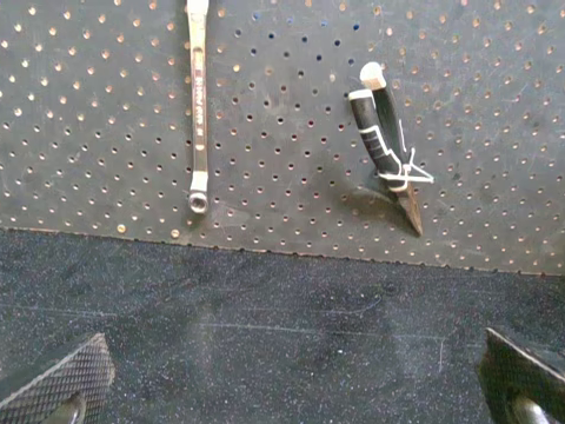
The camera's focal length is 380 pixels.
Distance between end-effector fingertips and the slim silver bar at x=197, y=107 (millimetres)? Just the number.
255
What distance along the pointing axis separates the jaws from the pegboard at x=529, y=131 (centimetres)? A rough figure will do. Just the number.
27
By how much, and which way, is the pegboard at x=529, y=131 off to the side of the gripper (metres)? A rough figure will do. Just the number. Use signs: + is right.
0.19
